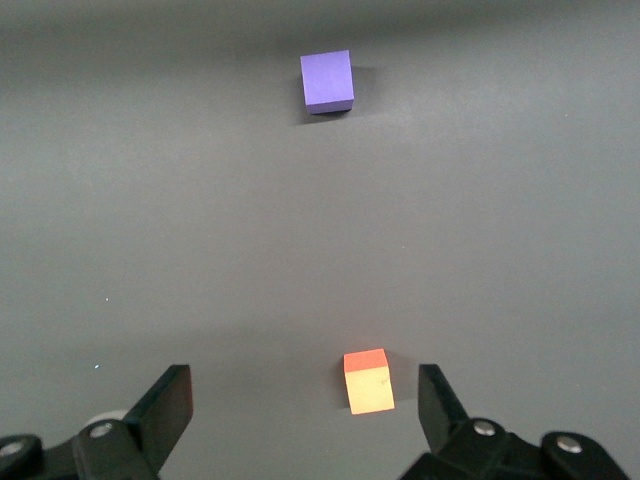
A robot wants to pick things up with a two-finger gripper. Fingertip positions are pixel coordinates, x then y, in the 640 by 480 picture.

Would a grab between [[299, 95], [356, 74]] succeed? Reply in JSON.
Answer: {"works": true}

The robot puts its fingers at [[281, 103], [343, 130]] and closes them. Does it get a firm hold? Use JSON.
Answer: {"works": false, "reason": "slips"}

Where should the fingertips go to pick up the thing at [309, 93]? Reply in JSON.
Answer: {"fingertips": [[297, 89], [358, 81]]}

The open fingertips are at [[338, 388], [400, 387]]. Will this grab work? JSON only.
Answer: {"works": true}

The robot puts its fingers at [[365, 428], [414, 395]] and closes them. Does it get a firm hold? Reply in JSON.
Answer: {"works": false, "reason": "misses"}

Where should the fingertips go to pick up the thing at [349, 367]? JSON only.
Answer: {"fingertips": [[340, 383], [395, 375]]}

